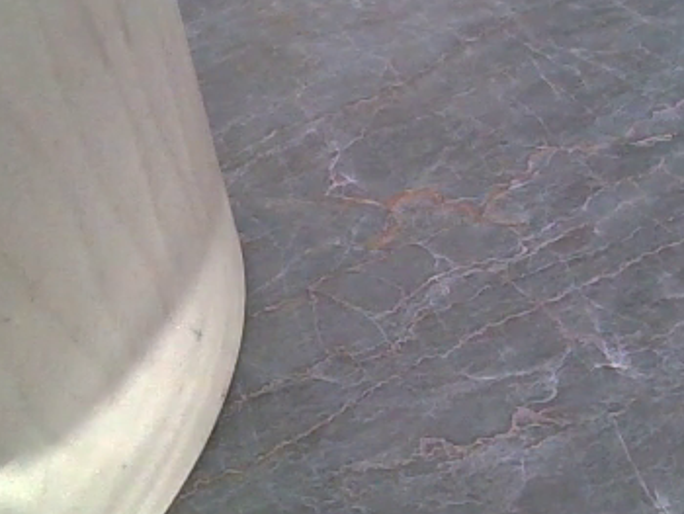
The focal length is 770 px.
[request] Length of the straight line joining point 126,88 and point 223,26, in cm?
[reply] 19.5 centimeters
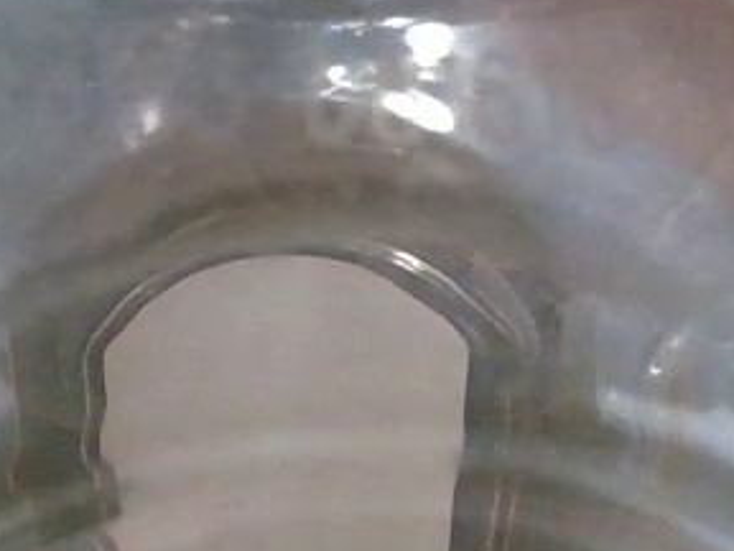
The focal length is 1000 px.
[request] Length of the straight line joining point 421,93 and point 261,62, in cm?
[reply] 1.4 centimeters
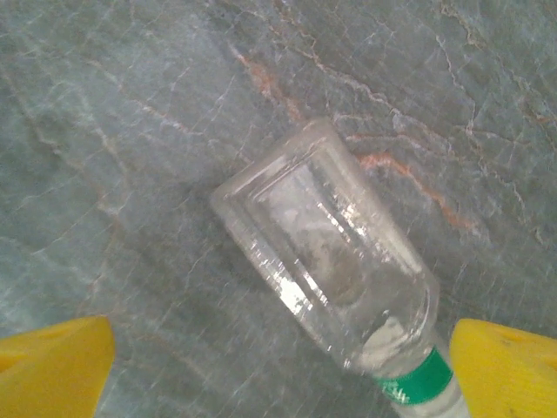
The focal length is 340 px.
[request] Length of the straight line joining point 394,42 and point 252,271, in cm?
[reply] 15.2 centimeters
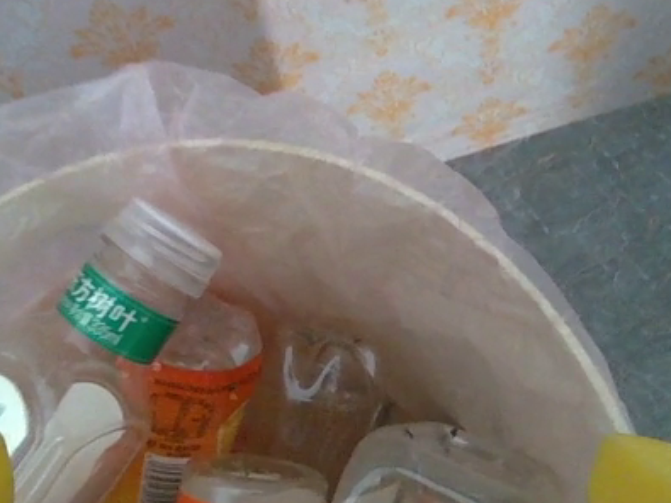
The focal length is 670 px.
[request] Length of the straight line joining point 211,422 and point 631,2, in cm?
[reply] 37.2 centimeters
